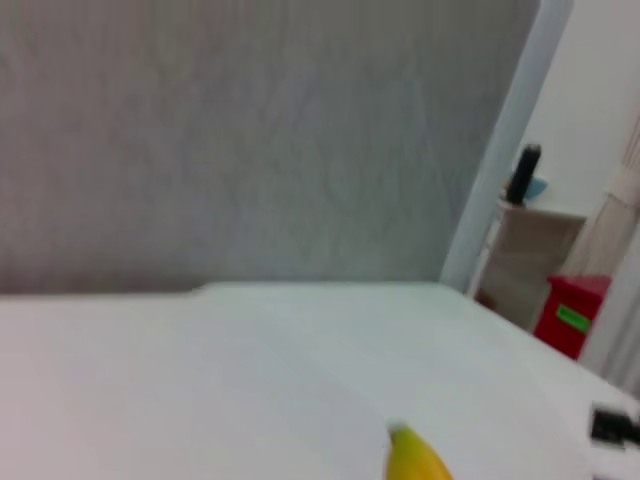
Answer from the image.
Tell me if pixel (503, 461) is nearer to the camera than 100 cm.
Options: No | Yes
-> Yes
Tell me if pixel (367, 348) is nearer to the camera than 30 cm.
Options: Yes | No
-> No
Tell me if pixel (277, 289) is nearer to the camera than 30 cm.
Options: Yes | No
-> No
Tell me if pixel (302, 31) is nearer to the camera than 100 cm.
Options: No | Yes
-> Yes
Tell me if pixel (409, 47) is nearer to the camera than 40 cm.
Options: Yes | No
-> No
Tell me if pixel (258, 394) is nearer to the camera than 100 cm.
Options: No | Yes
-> Yes
